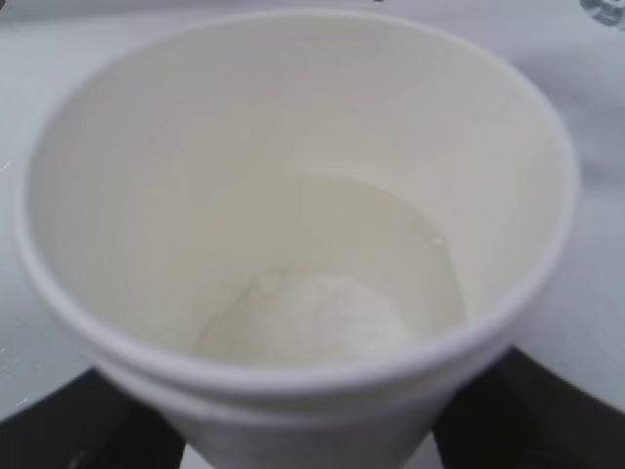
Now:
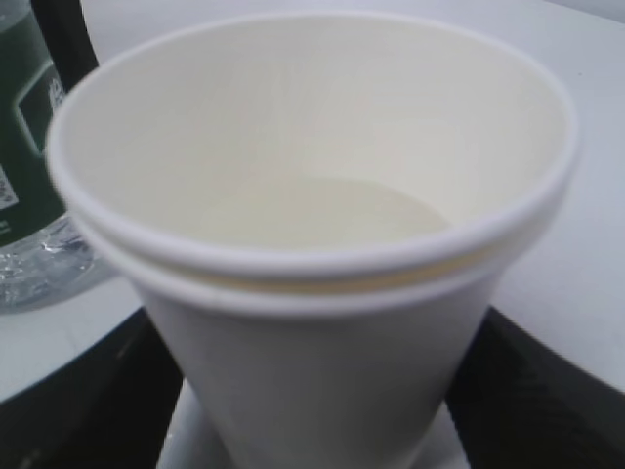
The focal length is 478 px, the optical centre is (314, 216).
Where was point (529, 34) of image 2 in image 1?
out of view
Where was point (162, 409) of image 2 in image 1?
on the gripper
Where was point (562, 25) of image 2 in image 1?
out of view
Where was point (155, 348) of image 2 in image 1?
on the gripper
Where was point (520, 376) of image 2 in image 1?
on the gripper
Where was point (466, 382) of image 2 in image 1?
on the gripper
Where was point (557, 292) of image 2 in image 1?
out of view
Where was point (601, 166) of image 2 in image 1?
out of view
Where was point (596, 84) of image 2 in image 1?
out of view
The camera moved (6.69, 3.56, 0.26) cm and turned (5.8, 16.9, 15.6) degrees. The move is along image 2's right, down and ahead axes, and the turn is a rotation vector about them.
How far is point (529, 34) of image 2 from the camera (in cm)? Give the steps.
Match in image 1: out of view, so can't triangulate
Depth ≈ 34.0 cm
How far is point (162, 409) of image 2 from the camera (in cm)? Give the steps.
Match in image 1: it moves with the camera, so can't triangulate
Depth ≈ 10.2 cm
